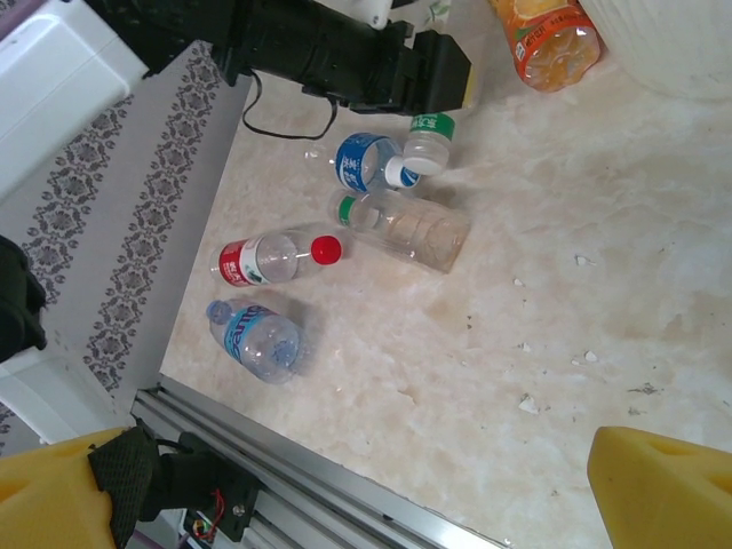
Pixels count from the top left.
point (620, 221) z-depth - 327 millimetres.
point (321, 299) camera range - 531 millimetres.
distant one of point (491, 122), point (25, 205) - Point (25, 205).
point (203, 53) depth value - 864 millimetres.
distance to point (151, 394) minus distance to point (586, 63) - 406 millimetres.
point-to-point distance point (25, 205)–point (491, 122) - 687 millimetres.
